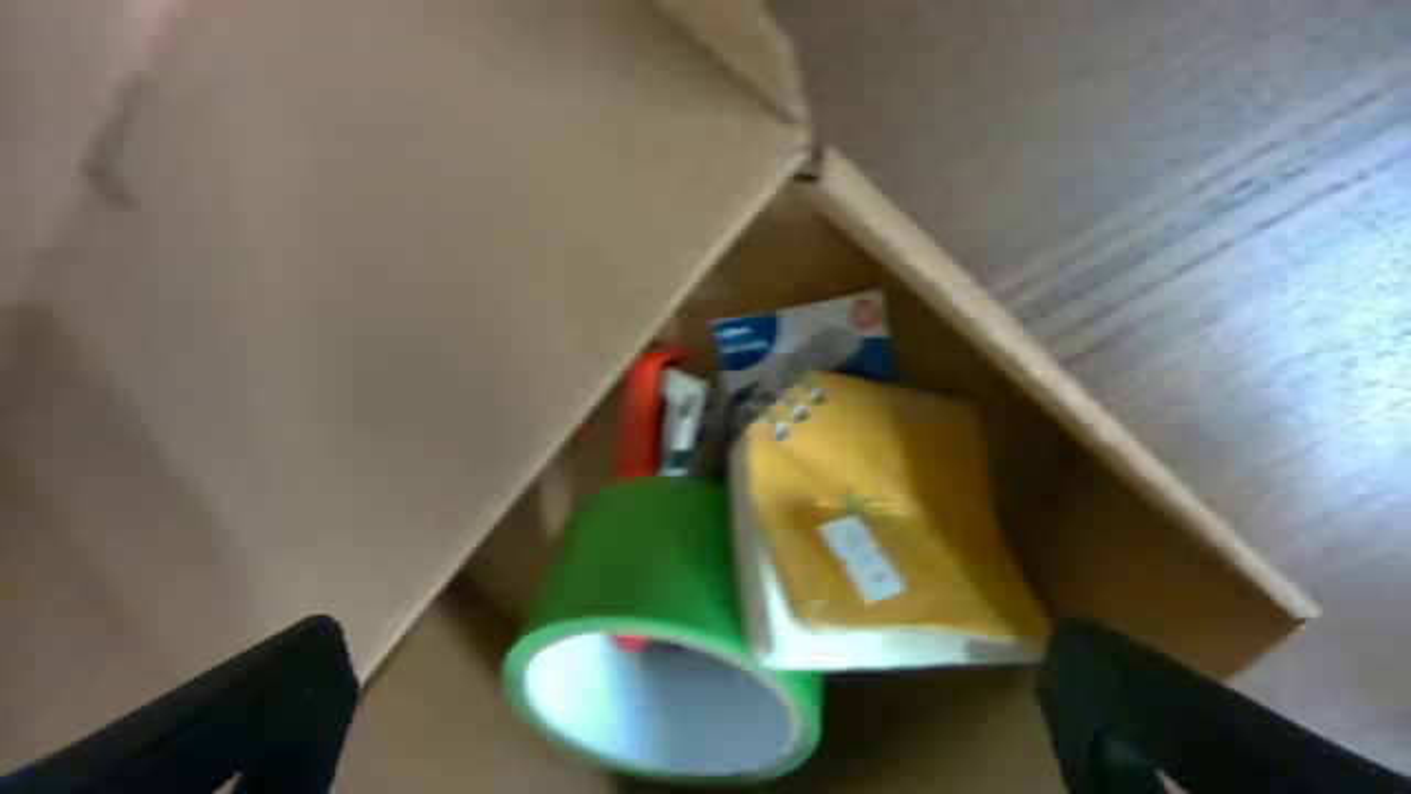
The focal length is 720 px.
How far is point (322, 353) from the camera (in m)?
0.153
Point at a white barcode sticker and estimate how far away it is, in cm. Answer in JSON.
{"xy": [845, 532], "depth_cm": 17.5}
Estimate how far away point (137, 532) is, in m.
0.173
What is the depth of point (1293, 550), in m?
0.241
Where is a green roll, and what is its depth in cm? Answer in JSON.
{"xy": [669, 706], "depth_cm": 22.5}
